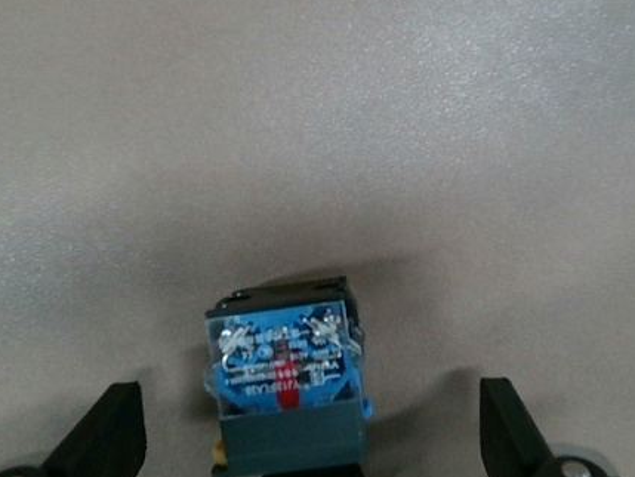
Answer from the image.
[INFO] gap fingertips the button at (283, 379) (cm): 4
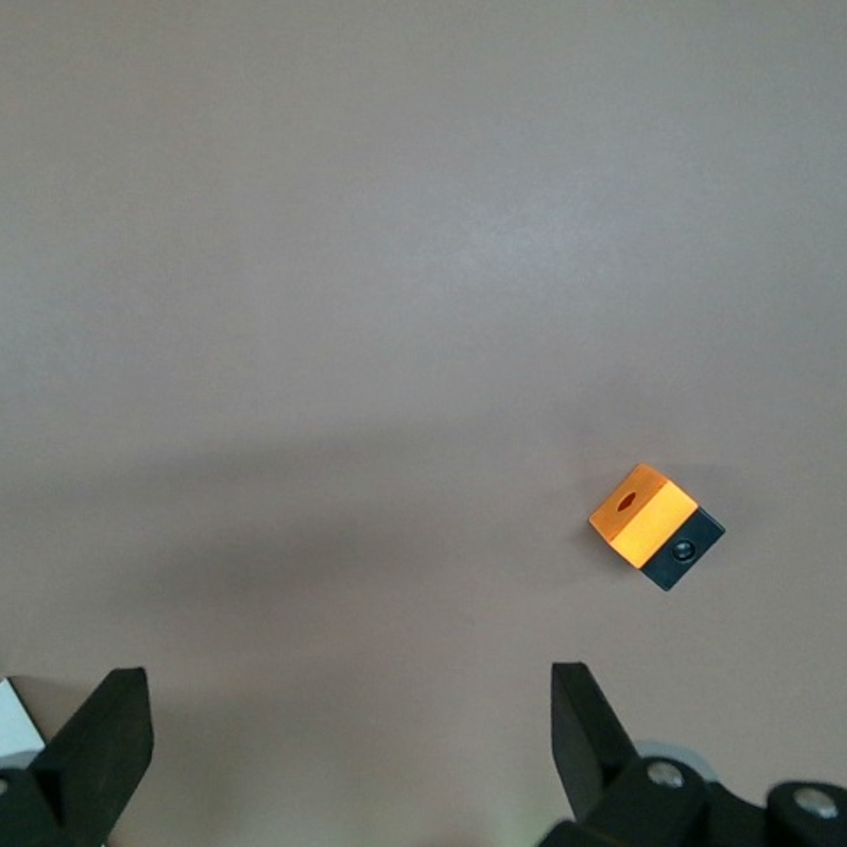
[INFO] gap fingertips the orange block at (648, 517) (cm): 45
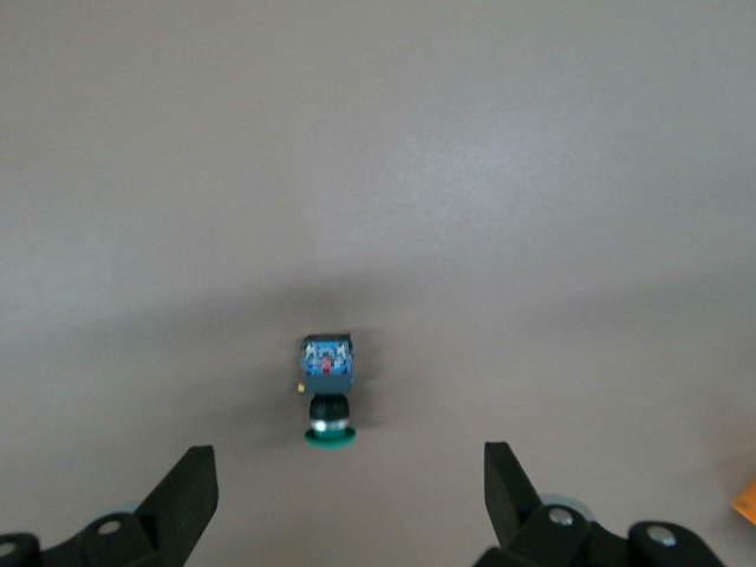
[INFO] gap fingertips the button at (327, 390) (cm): 15
